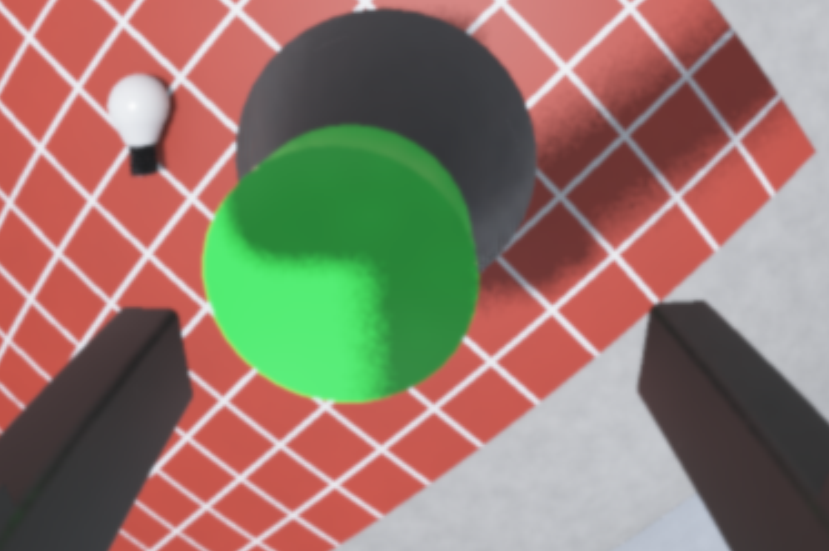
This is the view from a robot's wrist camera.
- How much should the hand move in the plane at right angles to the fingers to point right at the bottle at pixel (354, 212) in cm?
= 0.6 left, then 4.0 up
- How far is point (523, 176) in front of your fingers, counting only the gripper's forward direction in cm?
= 0.7
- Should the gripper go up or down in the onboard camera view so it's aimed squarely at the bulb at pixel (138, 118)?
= up
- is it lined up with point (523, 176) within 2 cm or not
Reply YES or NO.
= NO.
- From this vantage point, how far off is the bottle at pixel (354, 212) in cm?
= 6.0
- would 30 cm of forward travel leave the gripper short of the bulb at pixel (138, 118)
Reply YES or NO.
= NO.
